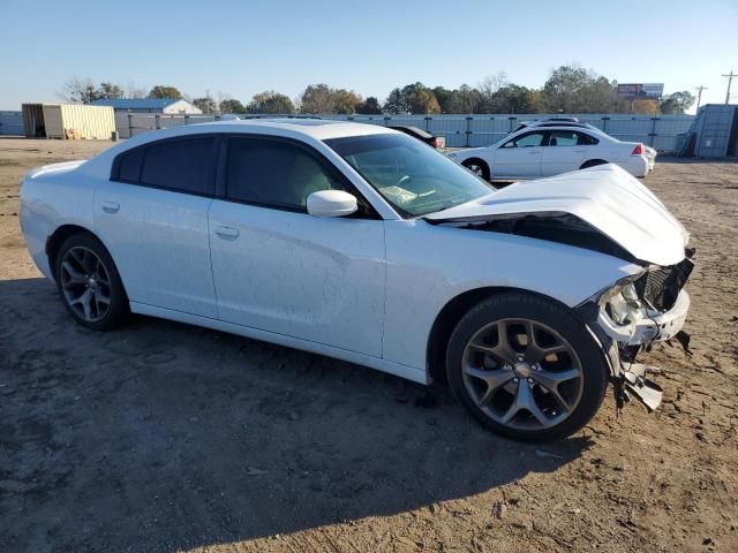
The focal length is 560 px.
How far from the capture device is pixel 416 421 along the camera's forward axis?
128 inches

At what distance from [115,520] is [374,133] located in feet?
9.52

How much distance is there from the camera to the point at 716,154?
32.1 meters

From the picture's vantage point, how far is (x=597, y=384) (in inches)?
108

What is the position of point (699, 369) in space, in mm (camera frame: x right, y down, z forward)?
(2274, 639, 3824)

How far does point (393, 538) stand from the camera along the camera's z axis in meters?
2.37

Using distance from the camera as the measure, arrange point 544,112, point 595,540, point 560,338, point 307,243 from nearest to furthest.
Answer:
1. point 595,540
2. point 560,338
3. point 307,243
4. point 544,112

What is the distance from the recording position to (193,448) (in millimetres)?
2986

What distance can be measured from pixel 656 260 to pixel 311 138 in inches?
84.0

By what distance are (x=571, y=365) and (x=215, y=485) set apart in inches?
74.0

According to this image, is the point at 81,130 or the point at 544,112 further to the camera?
the point at 544,112

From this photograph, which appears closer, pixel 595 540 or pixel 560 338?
pixel 595 540

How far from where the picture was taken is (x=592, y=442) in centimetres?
300

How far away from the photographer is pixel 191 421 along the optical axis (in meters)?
3.26

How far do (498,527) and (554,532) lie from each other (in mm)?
232

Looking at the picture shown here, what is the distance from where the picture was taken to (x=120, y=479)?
274 centimetres

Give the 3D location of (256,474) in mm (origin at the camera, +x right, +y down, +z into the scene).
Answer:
(-563, 990, 2781)

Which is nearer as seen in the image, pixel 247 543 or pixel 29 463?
pixel 247 543

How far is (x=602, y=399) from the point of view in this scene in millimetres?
2807

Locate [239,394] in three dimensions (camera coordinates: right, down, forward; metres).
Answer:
(-0.83, 0.76, 3.55)

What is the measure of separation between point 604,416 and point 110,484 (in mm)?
2706

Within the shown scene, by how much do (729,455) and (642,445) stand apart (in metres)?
0.41

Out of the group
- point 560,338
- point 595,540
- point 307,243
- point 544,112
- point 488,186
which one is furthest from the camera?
point 544,112
